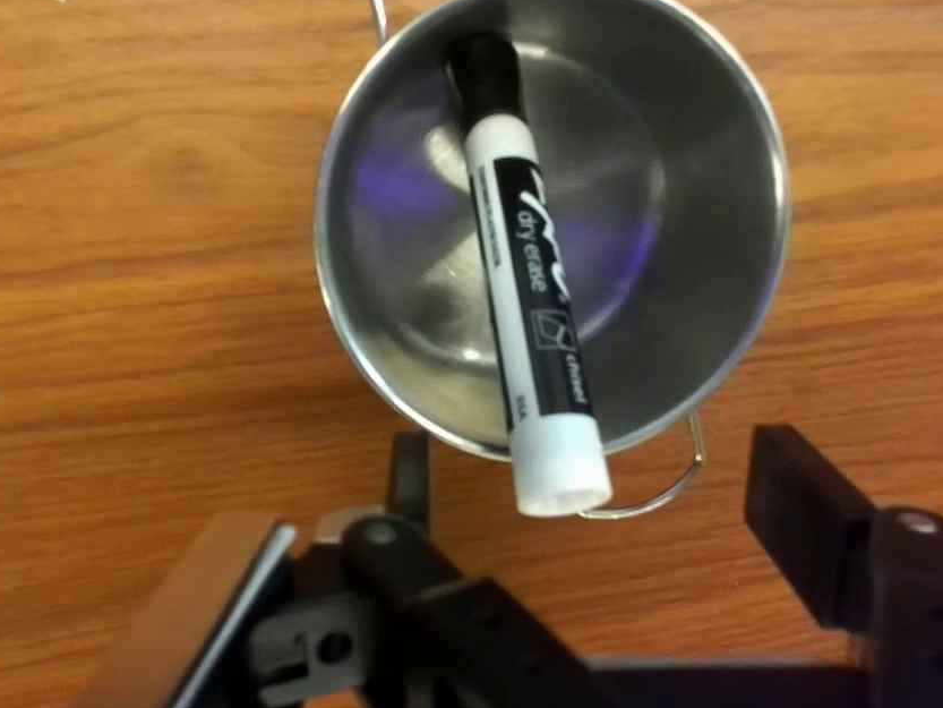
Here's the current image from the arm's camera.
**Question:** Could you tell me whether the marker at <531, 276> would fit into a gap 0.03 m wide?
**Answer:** Yes

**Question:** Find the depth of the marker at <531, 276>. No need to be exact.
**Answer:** 14 cm

